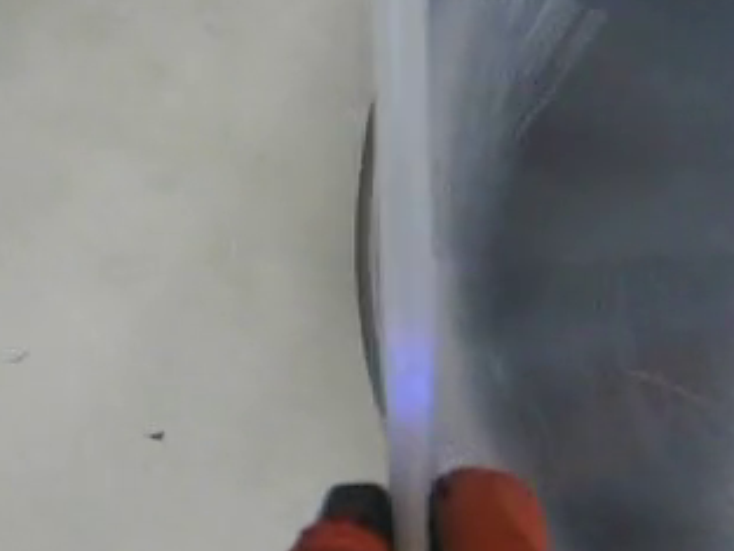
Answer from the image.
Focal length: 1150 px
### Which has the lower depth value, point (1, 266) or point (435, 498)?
point (435, 498)

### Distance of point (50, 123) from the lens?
~28.5 cm

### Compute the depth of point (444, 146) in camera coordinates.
~24.9 cm

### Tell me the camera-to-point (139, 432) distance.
~27.5 cm

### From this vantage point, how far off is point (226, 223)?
~27.0 cm

